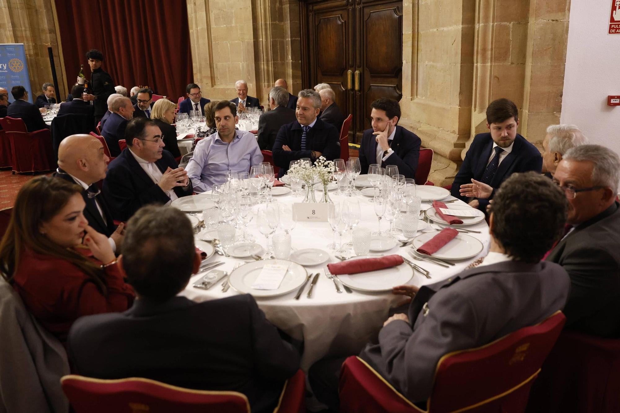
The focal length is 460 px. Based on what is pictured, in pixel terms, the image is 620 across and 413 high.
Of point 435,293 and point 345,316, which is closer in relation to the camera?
point 435,293

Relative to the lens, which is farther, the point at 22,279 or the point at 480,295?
the point at 22,279

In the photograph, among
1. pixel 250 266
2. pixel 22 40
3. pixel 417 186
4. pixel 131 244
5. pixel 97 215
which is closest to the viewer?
pixel 131 244

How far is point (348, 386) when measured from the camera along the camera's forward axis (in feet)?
5.31

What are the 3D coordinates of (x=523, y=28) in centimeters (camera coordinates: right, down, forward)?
(214, -179, 462)

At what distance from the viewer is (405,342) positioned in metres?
1.61

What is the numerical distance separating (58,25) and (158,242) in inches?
528

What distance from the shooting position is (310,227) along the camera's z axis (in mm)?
2604

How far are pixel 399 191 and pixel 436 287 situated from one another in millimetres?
881

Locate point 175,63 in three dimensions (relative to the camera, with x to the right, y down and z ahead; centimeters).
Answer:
(-329, -351, 1128)

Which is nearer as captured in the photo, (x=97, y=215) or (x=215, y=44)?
(x=97, y=215)

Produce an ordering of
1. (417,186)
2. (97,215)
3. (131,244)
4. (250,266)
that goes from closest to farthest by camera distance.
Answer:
(131,244)
(250,266)
(97,215)
(417,186)

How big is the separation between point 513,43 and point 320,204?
3310mm

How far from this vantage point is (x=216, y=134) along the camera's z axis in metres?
4.13

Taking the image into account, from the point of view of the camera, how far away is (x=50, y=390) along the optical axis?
1.74 m

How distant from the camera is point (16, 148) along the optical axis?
790 centimetres

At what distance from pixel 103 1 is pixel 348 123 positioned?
980 cm

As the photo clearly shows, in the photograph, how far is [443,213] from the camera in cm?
265

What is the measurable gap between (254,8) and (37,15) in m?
6.76

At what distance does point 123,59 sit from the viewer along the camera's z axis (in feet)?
39.8

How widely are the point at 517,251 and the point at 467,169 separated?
2362mm

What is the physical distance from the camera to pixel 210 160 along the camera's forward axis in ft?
13.4

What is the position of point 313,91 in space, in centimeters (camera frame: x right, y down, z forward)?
(4, -116, 466)
